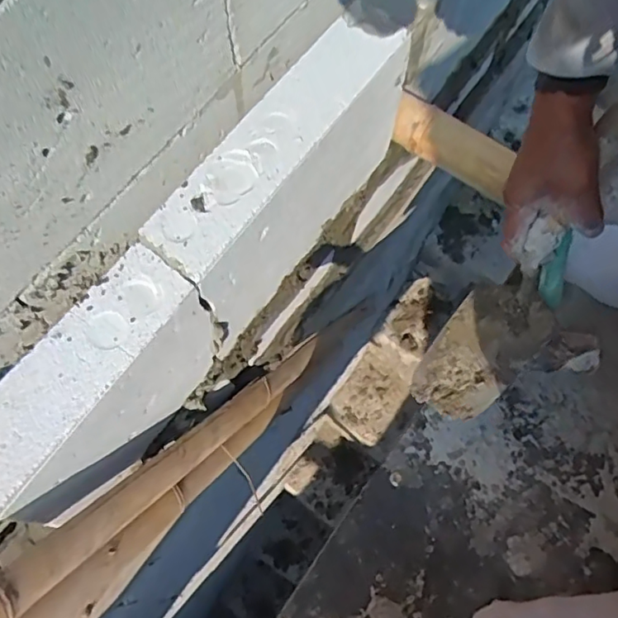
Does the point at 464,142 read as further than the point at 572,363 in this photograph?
Yes

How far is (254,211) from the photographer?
1.678ft

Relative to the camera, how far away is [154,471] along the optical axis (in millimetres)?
552

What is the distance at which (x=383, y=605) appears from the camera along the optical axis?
1.561 feet

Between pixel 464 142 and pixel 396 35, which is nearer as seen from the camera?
pixel 396 35

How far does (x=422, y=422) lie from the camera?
0.540m

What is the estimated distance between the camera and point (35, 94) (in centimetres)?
40.5

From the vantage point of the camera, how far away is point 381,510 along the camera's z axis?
20.05 inches

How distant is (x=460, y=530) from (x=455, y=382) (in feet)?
0.446

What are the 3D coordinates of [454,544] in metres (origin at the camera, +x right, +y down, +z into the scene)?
(0.133, 0.214, 0.498)

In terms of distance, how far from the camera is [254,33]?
58.4cm

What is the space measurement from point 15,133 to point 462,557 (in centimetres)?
49.9

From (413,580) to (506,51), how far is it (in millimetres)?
939

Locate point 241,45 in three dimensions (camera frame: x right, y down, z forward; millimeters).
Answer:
(-67, -260, 578)

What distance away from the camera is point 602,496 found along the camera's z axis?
0.514 meters

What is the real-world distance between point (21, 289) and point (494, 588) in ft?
1.624

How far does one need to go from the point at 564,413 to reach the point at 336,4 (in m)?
0.529

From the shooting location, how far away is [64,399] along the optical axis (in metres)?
0.447

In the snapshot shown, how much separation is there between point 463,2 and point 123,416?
0.610m

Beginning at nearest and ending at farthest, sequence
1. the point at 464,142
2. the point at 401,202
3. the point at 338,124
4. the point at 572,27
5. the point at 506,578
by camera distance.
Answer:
the point at 572,27, the point at 506,578, the point at 338,124, the point at 464,142, the point at 401,202

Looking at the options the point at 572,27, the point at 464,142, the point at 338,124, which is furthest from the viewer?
the point at 464,142

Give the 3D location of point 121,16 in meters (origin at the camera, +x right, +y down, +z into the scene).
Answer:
(-0.137, -0.212, 0.425)

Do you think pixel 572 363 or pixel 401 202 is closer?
pixel 572 363
